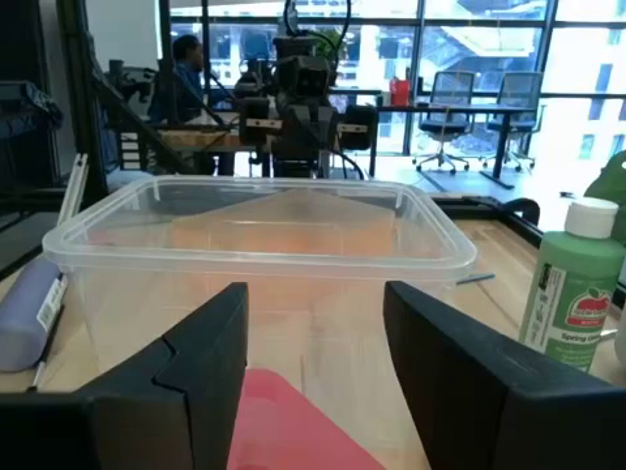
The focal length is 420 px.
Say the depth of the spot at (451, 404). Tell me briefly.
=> I'd estimate 0.076 m.
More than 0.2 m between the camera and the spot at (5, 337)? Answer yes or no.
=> Yes
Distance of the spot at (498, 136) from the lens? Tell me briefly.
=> Roughly 4.623 m from the viewpoint.
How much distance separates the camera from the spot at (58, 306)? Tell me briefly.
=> That's 0.403 m.
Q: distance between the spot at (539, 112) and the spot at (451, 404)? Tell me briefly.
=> I get 4.954 m.
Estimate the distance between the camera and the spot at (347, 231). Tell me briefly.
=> I'd estimate 0.405 m.
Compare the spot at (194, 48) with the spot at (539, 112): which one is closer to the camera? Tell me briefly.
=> The spot at (194, 48), by the look of it.
